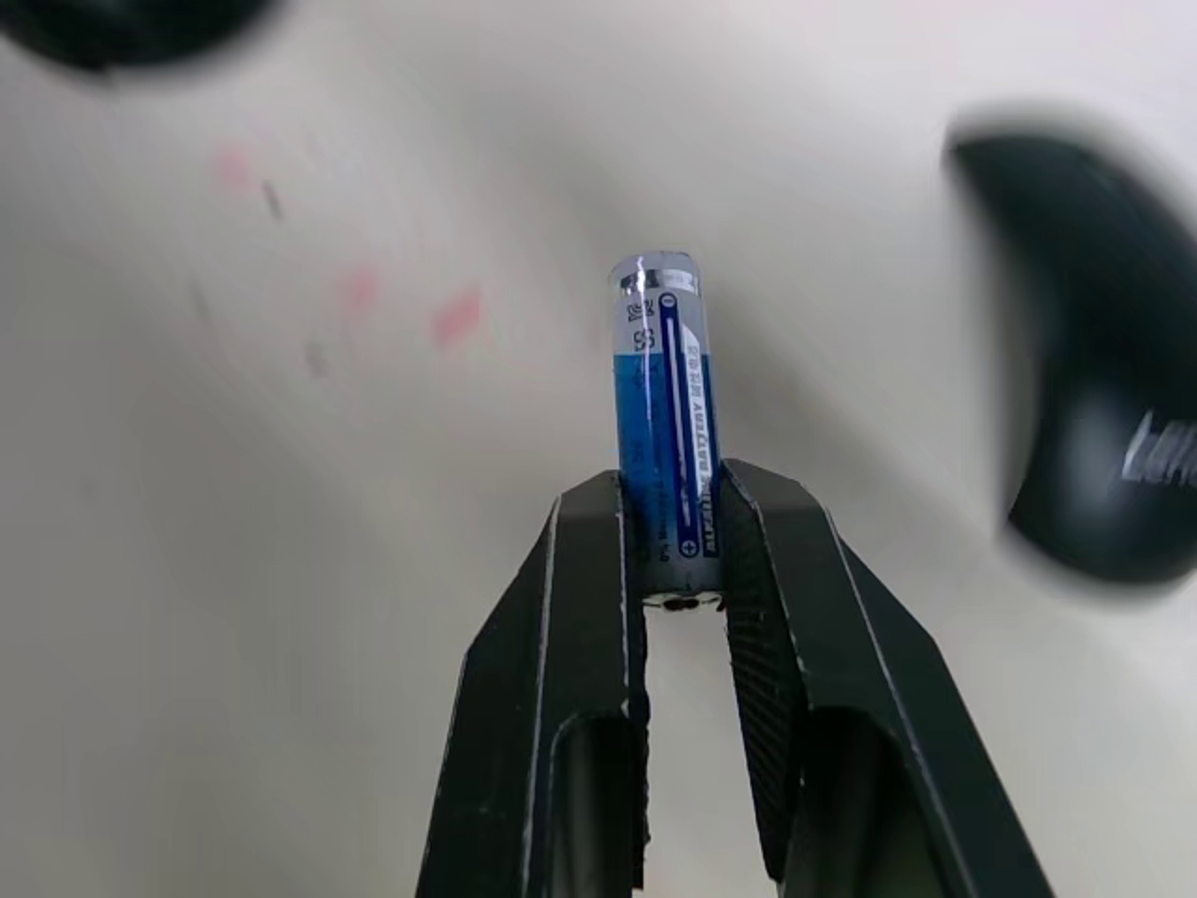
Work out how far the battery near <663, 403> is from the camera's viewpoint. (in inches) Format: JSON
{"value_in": 3.7}

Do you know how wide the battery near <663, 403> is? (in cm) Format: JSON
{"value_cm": 1.3}

